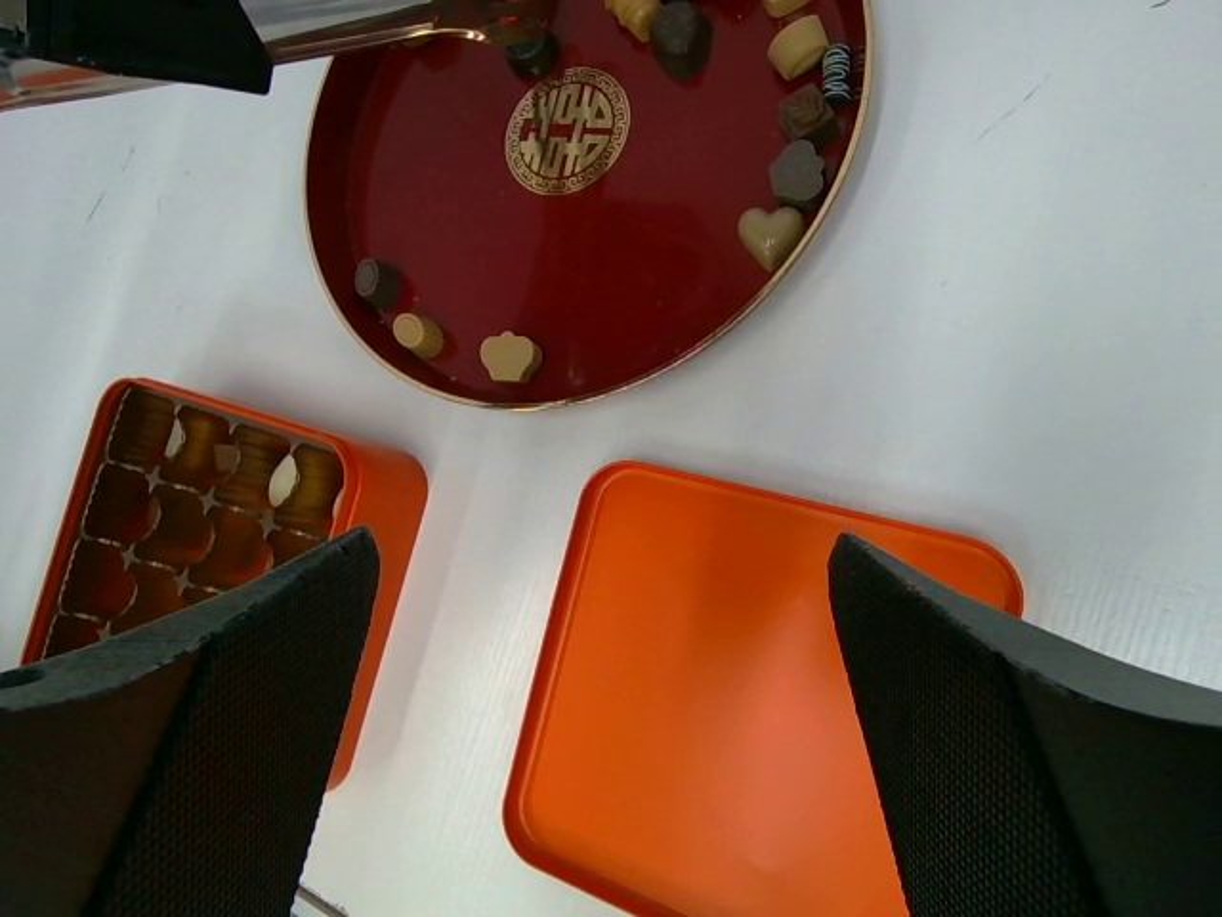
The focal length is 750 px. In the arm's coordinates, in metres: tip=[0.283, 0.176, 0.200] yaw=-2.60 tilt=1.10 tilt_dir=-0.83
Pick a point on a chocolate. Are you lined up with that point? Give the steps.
Chocolate: pixel (680, 33)
Going straight down, the gripper lands at: (769, 577)
Offset right in the picture ≈ -0.027 m
Offset up in the picture ≈ 0.252 m
Picture right, in the arm's axes = (cos(yaw), sin(yaw)) = (cos(-2.60), sin(-2.60)) = (-0.857, -0.516)
Picture up, in the arm's axes = (-sin(yaw), cos(yaw)) = (0.516, -0.857)
Move = offset right · picture right + offset up · picture up = -0.027 · (-0.857, -0.516) + 0.252 · (0.516, -0.857) = (0.153, -0.202) m
New position = tip + move = (0.283, 0.176) + (0.153, -0.202) = (0.436, -0.026) m
Length of the move = √(0.153² + (-0.202)²) = 0.253 m
Lined up (within 0.02 m)? 0.253 ≥ 0.02, so no
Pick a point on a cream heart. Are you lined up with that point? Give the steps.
Cream heart: pixel (770, 237)
Going straight down, the gripper lands at: (769, 577)
Offset right in the picture ≈ 0.010 m
Offset up in the picture ≈ 0.145 m
Picture right, in the arm's axes = (cos(yaw), sin(yaw)) = (cos(-2.60), sin(-2.60)) = (-0.857, -0.516)
Picture up, in the arm's axes = (-sin(yaw), cos(yaw)) = (0.516, -0.857)
Move = offset right · picture right + offset up · picture up = 0.010 · (-0.857, -0.516) + 0.145 · (0.516, -0.857) = (0.066, -0.129) m
New position = tip + move = (0.283, 0.176) + (0.066, -0.129) = (0.349, 0.047) m
Length of the move = √(0.066² + (-0.129)²) = 0.145 m
Lined up (within 0.02 m)? 0.145 ≥ 0.02, so no
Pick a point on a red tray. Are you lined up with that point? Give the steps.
Red tray: pixel (621, 272)
Going straight down, the gripper lands at: (769, 577)
Offset right in the picture ≈ -0.064 m
Offset up in the picture ≈ 0.144 m
Picture right, in the arm's axes = (cos(yaw), sin(yaw)) = (cos(-2.60), sin(-2.60)) = (-0.857, -0.516)
Picture up, in the arm's axes = (-sin(yaw), cos(yaw)) = (0.516, -0.857)
Move = offset right · picture right + offset up · picture up = -0.064 · (-0.857, -0.516) + 0.144 · (0.516, -0.857) = (0.129, -0.090) m
New position = tip + move = (0.283, 0.176) + (0.129, -0.090) = (0.412, 0.086) m
Length of the move = √(0.129² + (-0.090)²) = 0.157 m
Lined up (within 0.02 m)? 0.157 ≥ 0.02, so no
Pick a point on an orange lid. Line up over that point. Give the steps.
Orange lid: pixel (694, 778)
Going straight down, the gripper lands at: (769, 577)
Offset right in the picture ≈ -0.035 m
Offset up in the picture ≈ -0.085 m
Picture right, in the arm's axes = (cos(yaw), sin(yaw)) = (cos(-2.60), sin(-2.60)) = (-0.857, -0.516)
Picture up, in the arm's axes = (-sin(yaw), cos(yaw)) = (0.516, -0.857)
Move = offset right · picture right + offset up · picture up = -0.035 · (-0.857, -0.516) + (-0.085) · (0.516, -0.857) = (-0.014, 0.091) m
New position = tip + move = (0.283, 0.176) + (-0.014, 0.091) = (0.269, 0.267) m
Length of the move = √((-0.014)² + 0.091²) = 0.092 m
Lined up already (within 0.02 m)? 0.092 ≥ 0.02, so no
